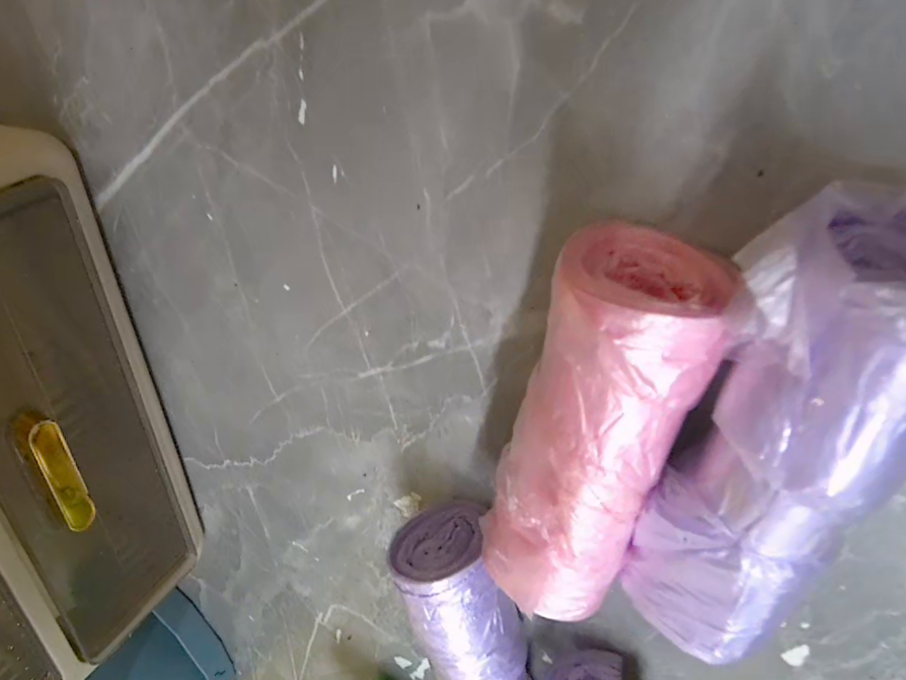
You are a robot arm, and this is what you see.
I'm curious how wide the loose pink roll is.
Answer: I'd put it at 3.4 cm.
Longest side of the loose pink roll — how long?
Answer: It's 9.8 cm long.
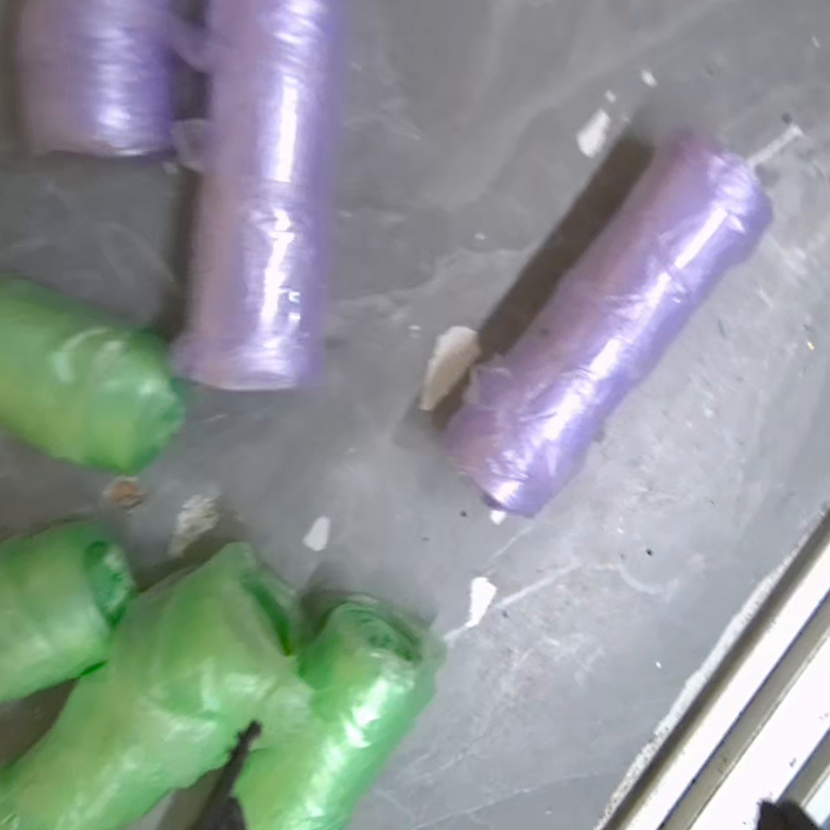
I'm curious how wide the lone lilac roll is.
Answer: I'd put it at 3.3 cm.
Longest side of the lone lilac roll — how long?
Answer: It's 10.4 cm long.
